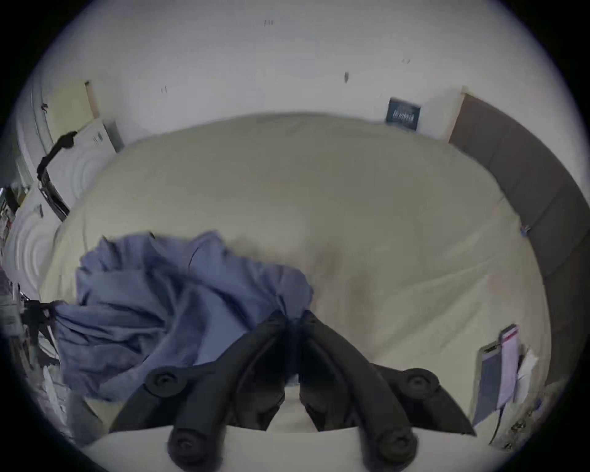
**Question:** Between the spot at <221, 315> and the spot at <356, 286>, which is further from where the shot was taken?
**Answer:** spot at <356, 286>

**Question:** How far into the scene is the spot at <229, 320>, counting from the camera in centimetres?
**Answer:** 16.7

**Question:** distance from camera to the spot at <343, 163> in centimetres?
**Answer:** 35.7

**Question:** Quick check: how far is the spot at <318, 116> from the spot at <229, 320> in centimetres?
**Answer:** 75.6

